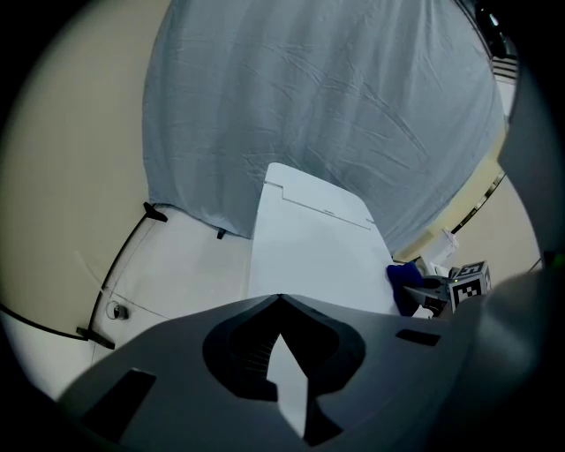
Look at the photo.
I'd like to know which is nearer the camera: pixel (x=283, y=104) or pixel (x=229, y=183).
pixel (x=283, y=104)
I'd like to know which is nearer the camera: pixel (x=344, y=161) or pixel (x=315, y=105).
pixel (x=315, y=105)
I'd like to know which is nearer the camera: pixel (x=242, y=202) or pixel (x=311, y=100).
pixel (x=311, y=100)
Can you measure pixel (x=229, y=183) to pixel (x=315, y=105) (centimetres)?
45.8
Along the viewing direction, how far away is pixel (x=369, y=173) (centimetres)?
48.9
What is the direct line distance between pixel (x=369, y=173) and pixel (x=283, y=104) (centimetres)?
43.2
How far is pixel (x=242, y=202) to pixel (x=344, y=161) (centimetres)?
47.6
